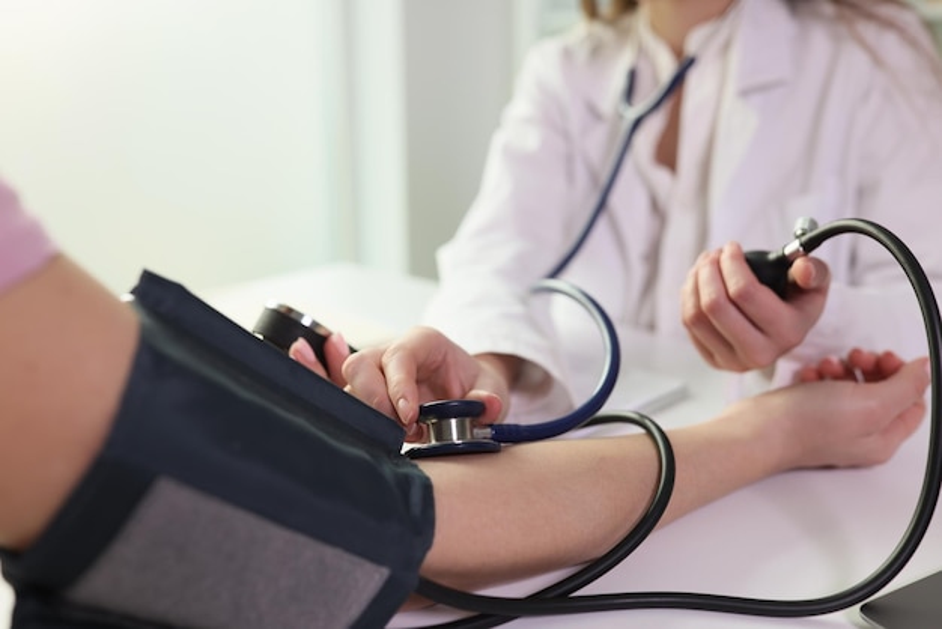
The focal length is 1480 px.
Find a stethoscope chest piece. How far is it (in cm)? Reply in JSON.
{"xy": [453, 429], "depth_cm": 88.1}
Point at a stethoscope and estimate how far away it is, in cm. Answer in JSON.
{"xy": [467, 413], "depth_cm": 88.2}
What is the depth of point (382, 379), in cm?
93.2
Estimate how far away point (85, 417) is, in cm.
68.0
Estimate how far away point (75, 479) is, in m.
0.679
